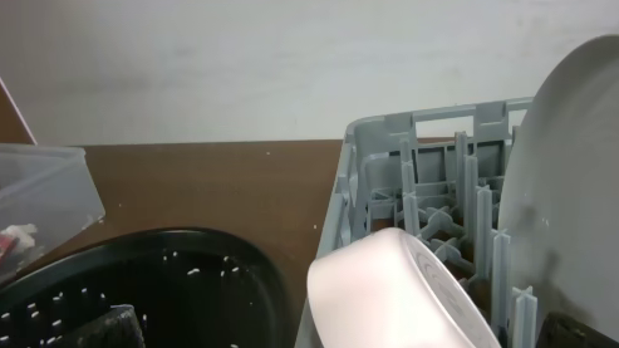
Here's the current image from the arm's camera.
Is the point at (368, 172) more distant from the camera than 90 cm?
no
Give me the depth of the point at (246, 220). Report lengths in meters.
Estimated at 0.506 m.
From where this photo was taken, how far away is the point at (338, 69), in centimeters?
I'd say 62.8 cm.
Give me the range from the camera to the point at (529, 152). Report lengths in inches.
Around 11.5 in.
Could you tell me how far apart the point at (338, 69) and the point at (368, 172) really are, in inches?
It comes to 9.2 in.
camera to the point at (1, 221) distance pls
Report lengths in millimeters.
Looks like 479 mm.
